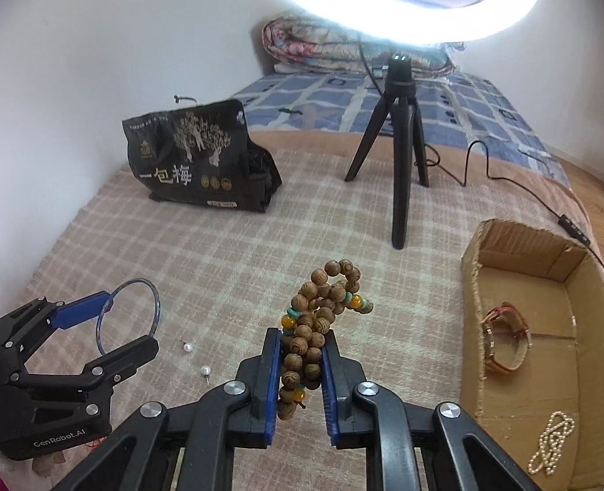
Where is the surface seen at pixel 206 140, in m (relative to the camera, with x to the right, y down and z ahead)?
(-0.116, -0.132, 0.307)

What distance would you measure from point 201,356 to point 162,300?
0.294 feet

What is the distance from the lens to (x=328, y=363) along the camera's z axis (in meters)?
0.094

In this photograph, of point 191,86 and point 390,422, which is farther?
point 191,86

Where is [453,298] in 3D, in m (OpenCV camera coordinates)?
(0.151, 0.050, 0.238)

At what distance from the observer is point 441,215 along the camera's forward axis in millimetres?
316

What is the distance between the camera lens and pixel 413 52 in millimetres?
748

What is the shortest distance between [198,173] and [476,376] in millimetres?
376

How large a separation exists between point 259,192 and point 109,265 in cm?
24.4

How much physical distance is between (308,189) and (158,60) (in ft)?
1.924

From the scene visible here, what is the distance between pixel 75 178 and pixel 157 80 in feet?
1.094

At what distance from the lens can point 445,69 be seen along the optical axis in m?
0.748

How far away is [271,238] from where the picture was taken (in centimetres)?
31.8

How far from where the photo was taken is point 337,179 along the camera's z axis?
38.2 cm

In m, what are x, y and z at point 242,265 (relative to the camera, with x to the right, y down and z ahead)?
(-0.066, 0.022, 0.296)

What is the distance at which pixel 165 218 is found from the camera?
0.372 m

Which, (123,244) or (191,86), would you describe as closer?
(123,244)

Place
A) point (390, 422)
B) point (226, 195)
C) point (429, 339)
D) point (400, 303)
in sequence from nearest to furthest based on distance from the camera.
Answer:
point (390, 422)
point (429, 339)
point (400, 303)
point (226, 195)

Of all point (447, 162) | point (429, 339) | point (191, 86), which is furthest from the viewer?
point (191, 86)

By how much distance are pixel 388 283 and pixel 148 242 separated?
314mm

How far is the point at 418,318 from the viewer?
23.0 centimetres

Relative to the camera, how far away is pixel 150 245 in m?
0.338

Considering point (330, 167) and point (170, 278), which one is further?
point (330, 167)
